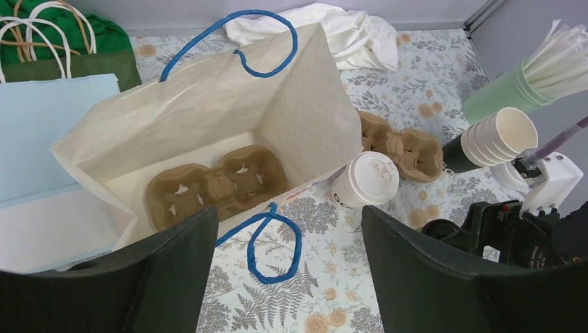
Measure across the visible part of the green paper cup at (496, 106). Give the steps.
Physical size: about 14.5 cm
Opposite edges: (470, 123), (530, 86)
Apparent size = sqrt((530 - 470)^2 + (123 - 86)^2) = 70 px
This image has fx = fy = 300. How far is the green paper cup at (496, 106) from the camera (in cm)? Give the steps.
Depth = focal length * physical size / apparent size = 300 * 14.5 / 70 = 62.1 cm
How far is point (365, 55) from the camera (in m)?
0.670
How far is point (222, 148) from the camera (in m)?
0.539
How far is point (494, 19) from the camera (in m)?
0.824
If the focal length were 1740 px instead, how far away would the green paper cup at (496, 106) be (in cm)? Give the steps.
Depth = focal length * physical size / apparent size = 1740 * 14.5 / 70 = 360.4 cm
